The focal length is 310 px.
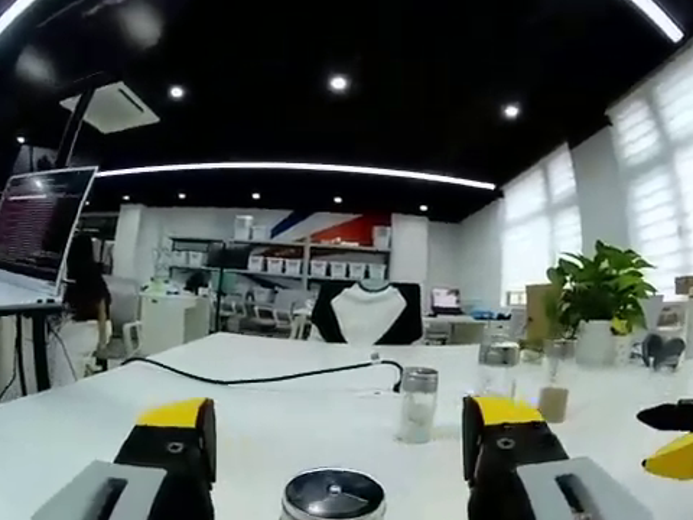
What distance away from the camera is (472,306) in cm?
350.3

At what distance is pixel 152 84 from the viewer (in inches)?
86.34

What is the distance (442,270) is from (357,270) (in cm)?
155.5

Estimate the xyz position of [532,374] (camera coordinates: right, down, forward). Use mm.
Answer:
(461, 280, 610)

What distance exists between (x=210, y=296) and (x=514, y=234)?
14.358 feet

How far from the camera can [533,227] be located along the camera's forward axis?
3.24 metres

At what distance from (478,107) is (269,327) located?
4.04m

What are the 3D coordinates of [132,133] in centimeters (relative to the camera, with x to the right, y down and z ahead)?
(-280.7, -168.6, 300.5)

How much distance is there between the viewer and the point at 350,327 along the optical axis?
4.029ft

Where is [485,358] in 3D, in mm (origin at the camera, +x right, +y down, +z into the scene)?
(169, 119, 326)

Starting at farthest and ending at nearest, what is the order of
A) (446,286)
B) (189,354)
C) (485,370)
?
(446,286) → (189,354) → (485,370)

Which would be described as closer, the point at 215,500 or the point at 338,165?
the point at 215,500

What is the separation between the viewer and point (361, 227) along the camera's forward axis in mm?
5377

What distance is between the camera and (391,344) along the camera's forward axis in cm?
114.2

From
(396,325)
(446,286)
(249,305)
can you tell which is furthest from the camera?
(446,286)

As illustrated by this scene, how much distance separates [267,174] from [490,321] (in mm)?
3962

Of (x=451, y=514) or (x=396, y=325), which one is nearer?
(x=451, y=514)

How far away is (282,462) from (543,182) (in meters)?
3.85

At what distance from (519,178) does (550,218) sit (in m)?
0.94

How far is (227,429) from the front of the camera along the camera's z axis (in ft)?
0.98

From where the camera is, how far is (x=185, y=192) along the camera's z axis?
16.836 ft

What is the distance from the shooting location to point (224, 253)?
3.63 metres

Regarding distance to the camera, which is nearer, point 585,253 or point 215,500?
point 215,500
